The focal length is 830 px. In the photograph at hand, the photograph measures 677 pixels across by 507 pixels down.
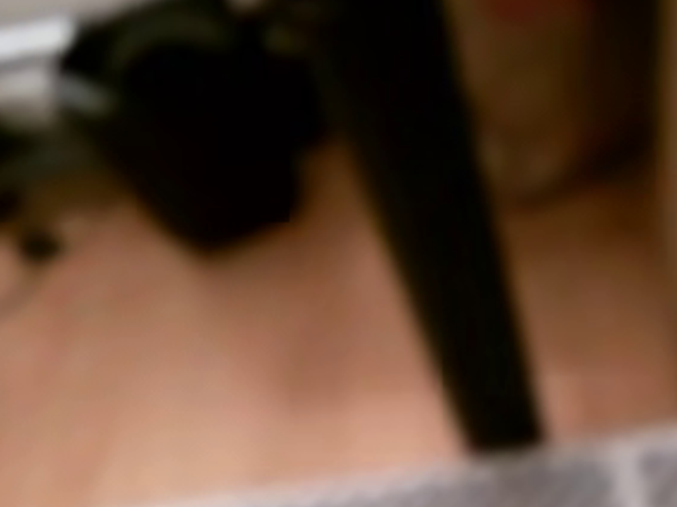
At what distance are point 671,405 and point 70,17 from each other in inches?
36.57

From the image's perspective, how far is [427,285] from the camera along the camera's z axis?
0.808ft

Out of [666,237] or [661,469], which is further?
[666,237]

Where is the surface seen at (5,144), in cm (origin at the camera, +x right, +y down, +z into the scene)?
(-47.7, -15.3, 130.1)

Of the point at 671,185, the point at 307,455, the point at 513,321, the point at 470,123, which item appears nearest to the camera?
the point at 470,123

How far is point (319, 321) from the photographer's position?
106.8 centimetres

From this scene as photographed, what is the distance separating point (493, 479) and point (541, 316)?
2.348 ft

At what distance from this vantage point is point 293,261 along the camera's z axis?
115.7 centimetres

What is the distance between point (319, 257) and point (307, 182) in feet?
0.507

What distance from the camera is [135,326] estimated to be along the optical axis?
3.801 ft

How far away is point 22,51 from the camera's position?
118.7cm

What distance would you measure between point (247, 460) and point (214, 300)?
0.877 ft

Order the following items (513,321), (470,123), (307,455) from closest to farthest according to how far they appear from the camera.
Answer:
(470,123) → (513,321) → (307,455)

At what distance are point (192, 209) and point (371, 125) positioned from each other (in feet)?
3.103

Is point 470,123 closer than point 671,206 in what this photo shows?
Yes

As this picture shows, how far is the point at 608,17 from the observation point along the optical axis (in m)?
1.036

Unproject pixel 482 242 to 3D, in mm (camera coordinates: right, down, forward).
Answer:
(41, -3, 235)

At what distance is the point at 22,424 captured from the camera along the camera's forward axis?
1.097m

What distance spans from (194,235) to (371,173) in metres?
0.973

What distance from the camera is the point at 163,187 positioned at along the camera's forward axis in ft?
3.626

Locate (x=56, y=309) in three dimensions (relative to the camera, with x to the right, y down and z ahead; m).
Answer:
(-0.394, 0.082, 1.226)

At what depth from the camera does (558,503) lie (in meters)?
0.270
